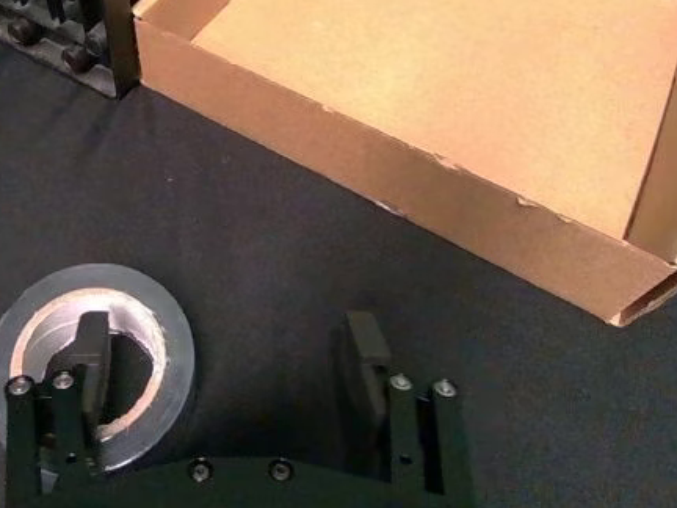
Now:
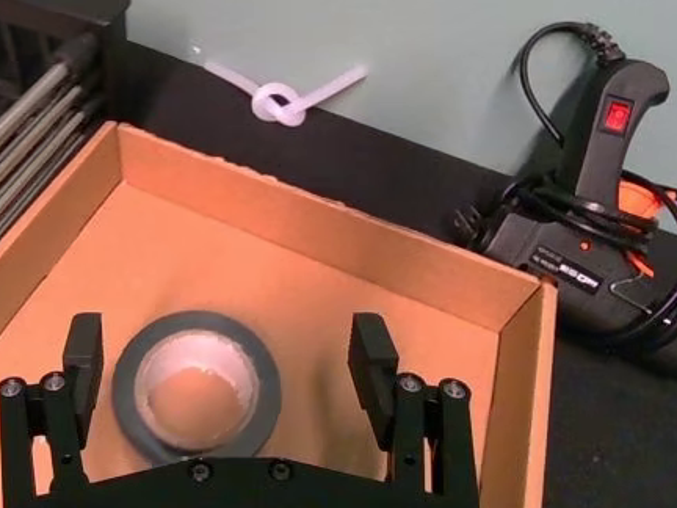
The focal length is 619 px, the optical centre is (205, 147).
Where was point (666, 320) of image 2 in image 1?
out of view
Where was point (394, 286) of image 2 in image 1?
out of view
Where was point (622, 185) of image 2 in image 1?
out of view
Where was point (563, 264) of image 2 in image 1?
out of view
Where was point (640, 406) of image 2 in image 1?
out of view
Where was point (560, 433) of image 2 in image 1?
out of view
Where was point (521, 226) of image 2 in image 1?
out of view
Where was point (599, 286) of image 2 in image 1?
out of view
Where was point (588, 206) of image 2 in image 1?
out of view
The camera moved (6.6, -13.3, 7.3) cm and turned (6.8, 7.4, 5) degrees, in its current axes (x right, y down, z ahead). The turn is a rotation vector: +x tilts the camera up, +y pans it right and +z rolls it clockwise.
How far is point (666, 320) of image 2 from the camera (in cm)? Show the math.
Match in image 1: out of view, so can't triangulate
Depth ≈ 22.8 cm
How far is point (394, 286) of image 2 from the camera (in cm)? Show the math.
Match in image 1: out of view, so can't triangulate
Depth ≈ 27.4 cm
